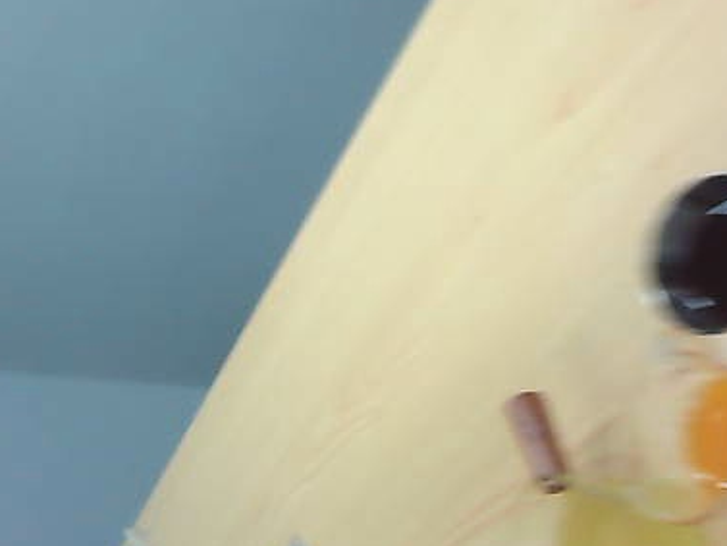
What is the direct line distance between the surface at (261, 130) and the surface at (72, 284)?
Answer:
Between the surface at (261, 130) and the surface at (72, 284), the distance is 0.75 meters.
distance from camera to the surface at (261, 99)?
Answer:
Seen from the camera, the surface at (261, 99) lies at a depth of 2.09 meters.
The surface at (402, 68) or the surface at (93, 477), which one's closer?
Answer:
From the camera's viewpoint, the closer of the surface at (93, 477) and the surface at (402, 68) is the surface at (402, 68).
Which is further off, the surface at (72, 284) or the surface at (47, 24)?
Answer:
Of the surface at (72, 284) and the surface at (47, 24), the more remote from the camera is the surface at (72, 284).
Depth of the surface at (261, 130) from the viewer?
Answer:
The camera is separated from the surface at (261, 130) by 2.19 meters.
I want to know how far the surface at (2, 124) is from the camera.
Answer:
The camera is separated from the surface at (2, 124) by 1.99 meters.
how far between the surface at (47, 24) and the surface at (261, 99)
Answer:
Between the surface at (47, 24) and the surface at (261, 99), the distance is 0.53 meters.
